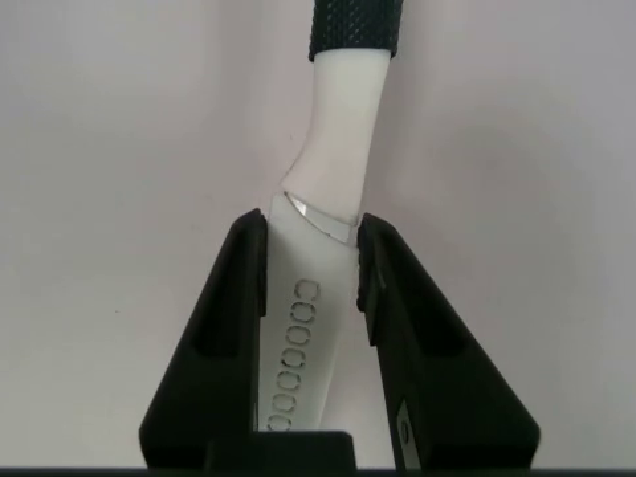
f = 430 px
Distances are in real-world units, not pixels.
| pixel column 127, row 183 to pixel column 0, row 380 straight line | 10 centimetres. |
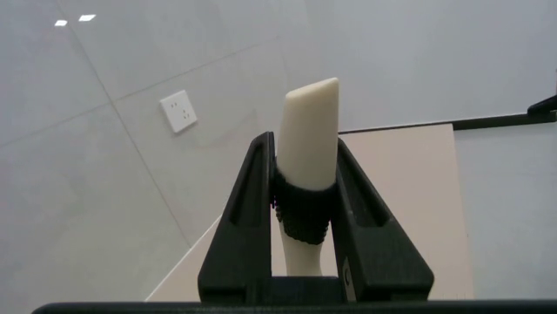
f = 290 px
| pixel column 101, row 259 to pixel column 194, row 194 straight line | 26 centimetres. |
